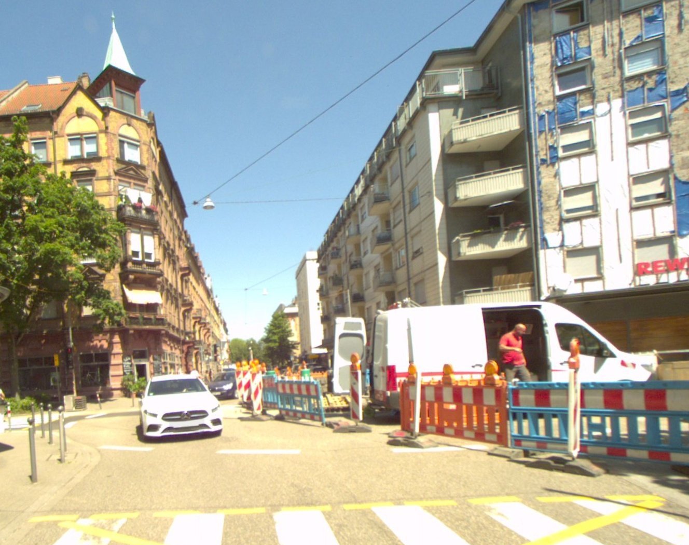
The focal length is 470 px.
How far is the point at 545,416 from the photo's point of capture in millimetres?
7056

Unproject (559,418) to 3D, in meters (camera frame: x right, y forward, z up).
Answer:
(2.77, 6.96, -2.00)

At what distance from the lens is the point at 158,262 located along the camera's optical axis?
96.8 ft

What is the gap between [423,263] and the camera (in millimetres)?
29135

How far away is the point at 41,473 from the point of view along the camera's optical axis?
6.71m

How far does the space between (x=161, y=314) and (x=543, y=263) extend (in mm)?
21436

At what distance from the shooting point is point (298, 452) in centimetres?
824

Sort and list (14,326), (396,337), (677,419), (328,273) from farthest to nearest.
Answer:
(328,273)
(14,326)
(396,337)
(677,419)

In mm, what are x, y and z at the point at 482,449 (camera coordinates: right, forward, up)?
(2057, 7604, -2732)

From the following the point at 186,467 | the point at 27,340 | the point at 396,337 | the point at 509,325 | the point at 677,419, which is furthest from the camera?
the point at 27,340

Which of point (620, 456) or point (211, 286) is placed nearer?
point (620, 456)

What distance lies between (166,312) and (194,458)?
26.3 m

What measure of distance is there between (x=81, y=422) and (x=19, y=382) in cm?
994

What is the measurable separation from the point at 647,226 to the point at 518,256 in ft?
16.0

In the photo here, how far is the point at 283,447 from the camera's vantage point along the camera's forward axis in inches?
343

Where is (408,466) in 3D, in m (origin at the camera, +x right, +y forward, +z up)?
(0.94, 7.14, -2.90)

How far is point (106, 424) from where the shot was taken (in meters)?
13.8

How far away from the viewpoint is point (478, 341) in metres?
10.6

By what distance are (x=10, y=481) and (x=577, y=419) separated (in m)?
8.25

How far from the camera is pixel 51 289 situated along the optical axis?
23169 mm

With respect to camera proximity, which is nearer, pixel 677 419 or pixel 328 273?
pixel 677 419

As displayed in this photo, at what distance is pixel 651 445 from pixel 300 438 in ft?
19.4

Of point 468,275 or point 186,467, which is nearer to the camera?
point 186,467
